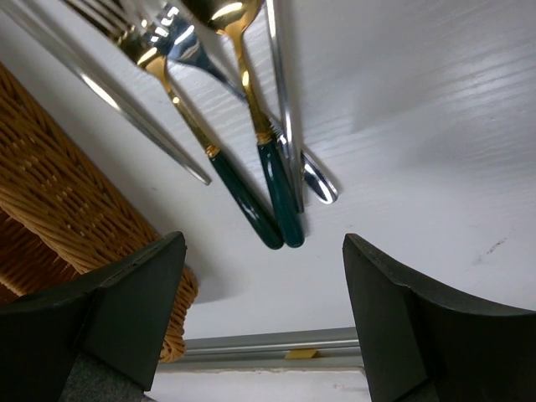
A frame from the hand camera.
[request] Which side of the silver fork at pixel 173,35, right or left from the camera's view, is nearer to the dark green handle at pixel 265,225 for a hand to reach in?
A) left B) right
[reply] B)
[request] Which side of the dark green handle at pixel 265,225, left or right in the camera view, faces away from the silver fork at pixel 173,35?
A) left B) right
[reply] B)
